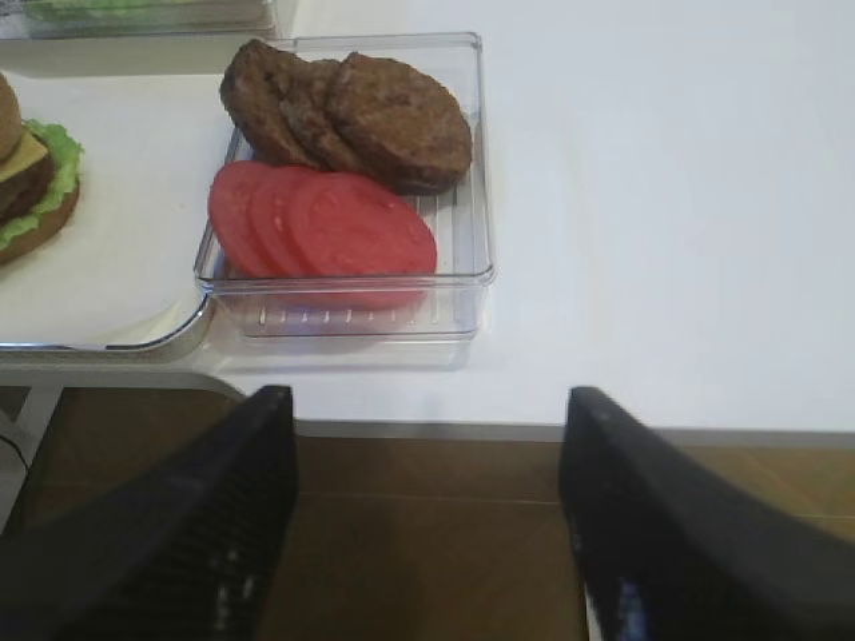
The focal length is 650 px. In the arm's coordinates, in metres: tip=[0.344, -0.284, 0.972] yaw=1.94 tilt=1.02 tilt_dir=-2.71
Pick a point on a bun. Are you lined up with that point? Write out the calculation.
Bun: at (55, 219)
Going straight down, the gripper lands at: (466, 613)
Offset right in the picture ≈ -0.217 m
Offset up in the picture ≈ 0.196 m
Picture right, in the arm's axes = (cos(yaw), sin(yaw)) = (cos(1.94), sin(1.94)) = (-0.361, 0.933)
Picture up, in the arm's axes = (-sin(yaw), cos(yaw)) = (-0.933, -0.361)
Move = offset right · picture right + offset up · picture up = -0.217 · (-0.361, 0.933) + 0.196 · (-0.933, -0.361) = (-0.105, -0.273) m
Target = tip + move = (0.344, -0.284) + (-0.105, -0.273) = (0.239, -0.557) m
Distance to move = √((-0.105)² + (-0.273)²) = 0.292 m
Lined up (within 0.02 m)? 0.292 ≥ 0.02, so no
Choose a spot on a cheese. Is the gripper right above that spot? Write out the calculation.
Cheese: at (31, 150)
Going straight down, the gripper lands at: (466, 613)
Offset right in the picture ≈ -0.221 m
Offset up in the picture ≈ 0.218 m
Picture right, in the arm's axes = (cos(yaw), sin(yaw)) = (cos(1.94), sin(1.94)) = (-0.361, 0.933)
Picture up, in the arm's axes = (-sin(yaw), cos(yaw)) = (-0.933, -0.361)
Move = offset right · picture right + offset up · picture up = -0.221 · (-0.361, 0.933) + 0.218 · (-0.933, -0.361) = (-0.124, -0.285) m
Target = tip + move = (0.344, -0.284) + (-0.124, -0.285) = (0.220, -0.569) m
Distance to move = √((-0.124)² + (-0.285)²) = 0.311 m
Lined up (within 0.02 m)? 0.311 ≥ 0.02, so no
